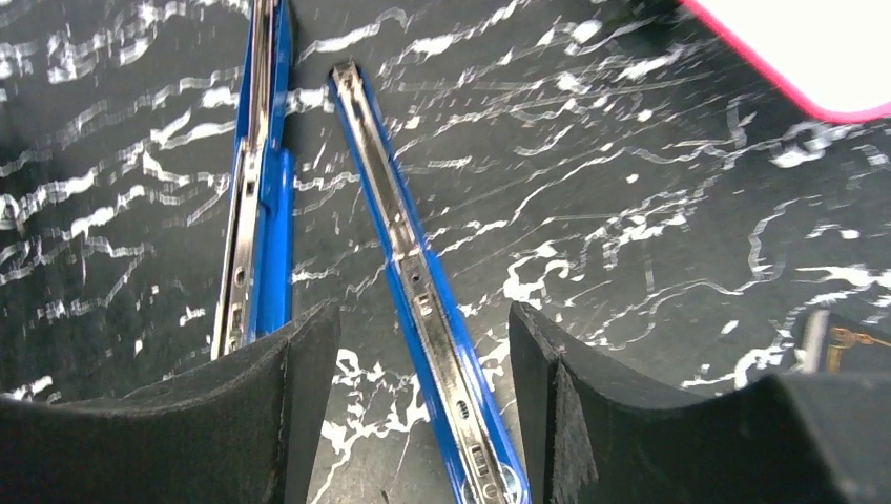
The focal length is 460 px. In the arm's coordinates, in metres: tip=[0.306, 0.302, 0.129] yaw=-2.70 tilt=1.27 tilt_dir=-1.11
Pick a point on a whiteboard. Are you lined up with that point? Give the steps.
Whiteboard: at (811, 42)
Going straight down, the gripper lands at: (442, 358)
Error right in the image ≈ 0.200 m
Error up in the image ≈ 0.151 m
Image right, in the arm's axes = (cos(yaw), sin(yaw)) = (cos(-2.70), sin(-2.70)) = (-0.904, -0.427)
Image up, in the arm's axes = (-sin(yaw), cos(yaw)) = (0.427, -0.904)
Move = error right × image right + error up × image up = 0.200 × (-0.904, -0.427) + 0.151 × (0.427, -0.904) = (-0.116, -0.222) m
New position = tip + move = (0.306, 0.302) + (-0.116, -0.222) = (0.190, 0.080) m
Distance to move = √((-0.116)² + (-0.222)²) = 0.250 m
Lined up (within 0.02 m)? 0.250 ≥ 0.02, so no
